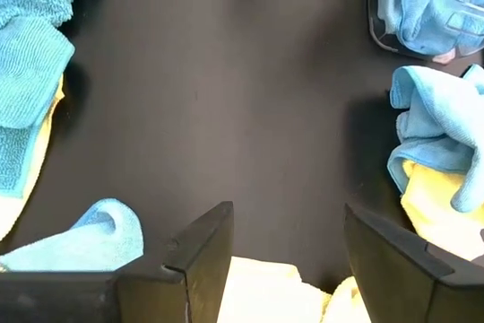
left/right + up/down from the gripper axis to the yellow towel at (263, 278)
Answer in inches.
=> left by 0.5 in / down by 5.4 in
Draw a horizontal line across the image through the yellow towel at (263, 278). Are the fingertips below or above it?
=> above
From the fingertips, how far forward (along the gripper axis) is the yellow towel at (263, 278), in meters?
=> 0.116 m
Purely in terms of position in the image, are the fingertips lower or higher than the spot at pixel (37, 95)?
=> lower
